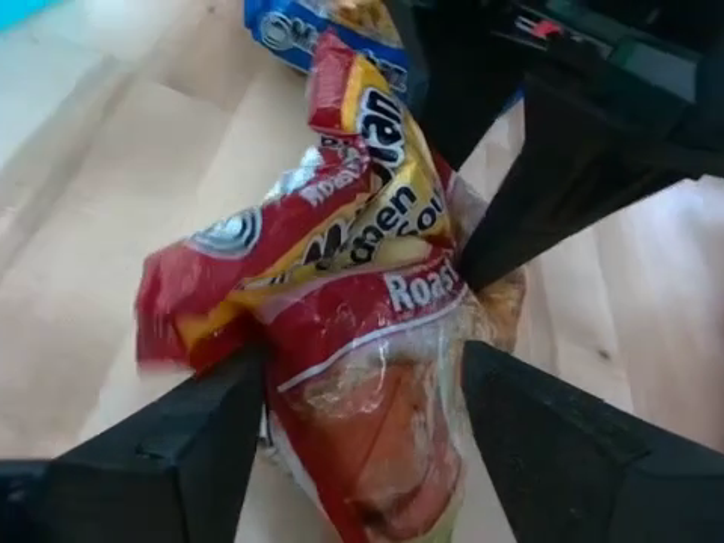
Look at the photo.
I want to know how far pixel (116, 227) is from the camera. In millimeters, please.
141 mm from the camera.

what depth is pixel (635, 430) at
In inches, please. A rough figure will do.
It's about 3 in away.

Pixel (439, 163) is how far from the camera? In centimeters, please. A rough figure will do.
Depth: 15 cm.

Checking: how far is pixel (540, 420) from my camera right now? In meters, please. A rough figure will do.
I'd estimate 0.08 m.

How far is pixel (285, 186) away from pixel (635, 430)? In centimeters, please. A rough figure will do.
Around 8 cm, point to point.

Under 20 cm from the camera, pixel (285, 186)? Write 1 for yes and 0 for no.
1

